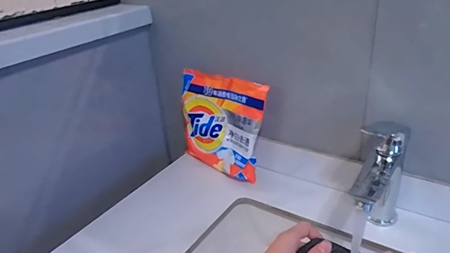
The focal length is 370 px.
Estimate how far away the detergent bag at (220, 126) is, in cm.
68.2
